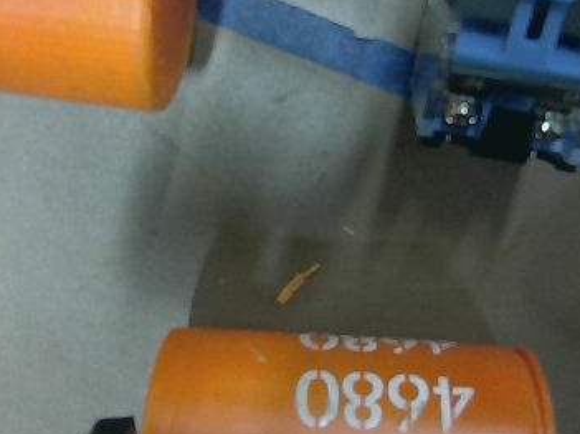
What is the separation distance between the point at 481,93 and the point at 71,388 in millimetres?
127

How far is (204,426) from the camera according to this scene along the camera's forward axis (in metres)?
0.138

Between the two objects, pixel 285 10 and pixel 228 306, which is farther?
pixel 228 306

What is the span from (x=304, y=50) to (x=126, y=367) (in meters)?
0.090

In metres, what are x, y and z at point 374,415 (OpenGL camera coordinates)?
(0.015, -0.035, -0.140)

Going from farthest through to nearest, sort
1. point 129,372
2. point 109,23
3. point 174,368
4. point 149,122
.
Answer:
1. point 129,372
2. point 149,122
3. point 174,368
4. point 109,23

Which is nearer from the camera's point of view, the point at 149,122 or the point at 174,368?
the point at 174,368

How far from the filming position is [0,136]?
0.176 metres

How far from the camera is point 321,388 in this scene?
143mm

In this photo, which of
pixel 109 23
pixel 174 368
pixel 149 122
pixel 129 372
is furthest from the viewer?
pixel 129 372

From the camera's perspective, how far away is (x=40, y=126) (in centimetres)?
17.5

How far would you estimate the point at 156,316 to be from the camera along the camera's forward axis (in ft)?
0.621

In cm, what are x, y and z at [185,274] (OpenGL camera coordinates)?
(-2.5, -1.4, -18.5)

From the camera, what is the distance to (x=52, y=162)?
17.8cm

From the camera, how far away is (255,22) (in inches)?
6.45

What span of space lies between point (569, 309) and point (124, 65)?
11.8 cm

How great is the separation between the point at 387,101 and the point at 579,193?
0.159ft

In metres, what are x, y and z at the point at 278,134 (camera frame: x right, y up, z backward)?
(-0.003, 0.019, -0.172)

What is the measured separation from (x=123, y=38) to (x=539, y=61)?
0.070 m

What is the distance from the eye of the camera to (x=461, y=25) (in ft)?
0.422

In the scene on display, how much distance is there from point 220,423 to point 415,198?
6.8 centimetres

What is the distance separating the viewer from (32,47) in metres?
0.127

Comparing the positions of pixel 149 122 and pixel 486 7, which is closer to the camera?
pixel 486 7
